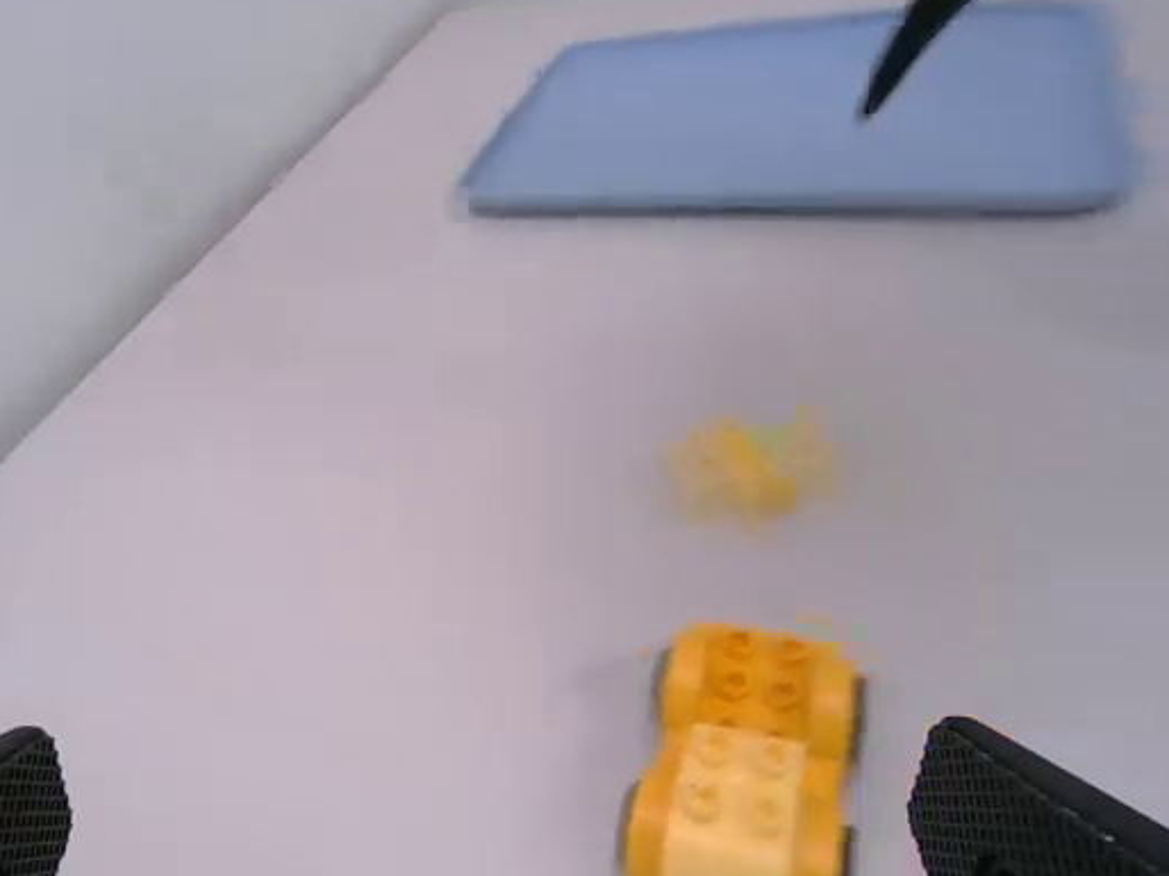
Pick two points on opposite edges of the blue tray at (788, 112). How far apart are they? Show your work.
Real size ~ 39.4 cm
Edge pixels: (512, 109), (1128, 106)
Apparent size = sqrt((1128 - 512)**2 + (109 - 106)**2) = 616 px
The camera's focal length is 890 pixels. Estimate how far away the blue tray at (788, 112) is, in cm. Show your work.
Depth = focal length * real size / apparent size = 890 * 39.4 / 616 = 56.9 cm
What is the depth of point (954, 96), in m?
0.551
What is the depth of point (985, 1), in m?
0.644
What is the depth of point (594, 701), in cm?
30.8
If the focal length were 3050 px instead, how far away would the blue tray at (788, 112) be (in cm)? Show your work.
Depth = focal length * real size / apparent size = 3050 * 39.4 / 616 = 195.1 cm
